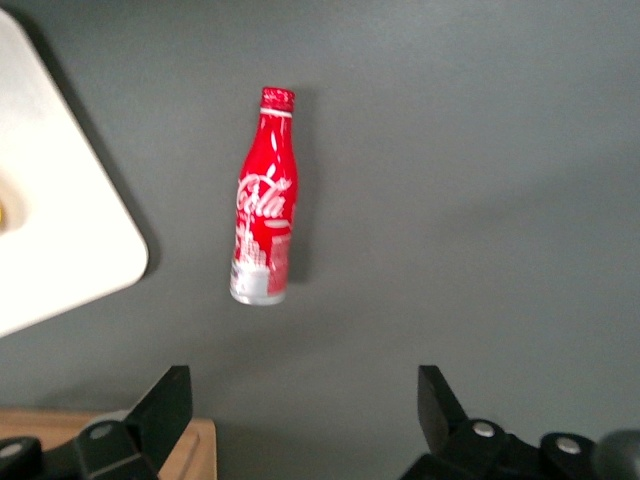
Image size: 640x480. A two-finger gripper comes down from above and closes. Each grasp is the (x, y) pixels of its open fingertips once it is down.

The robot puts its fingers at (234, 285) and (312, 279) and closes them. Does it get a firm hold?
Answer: No

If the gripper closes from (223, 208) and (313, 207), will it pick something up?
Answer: Yes

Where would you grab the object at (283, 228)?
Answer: [[229, 193], [308, 204]]

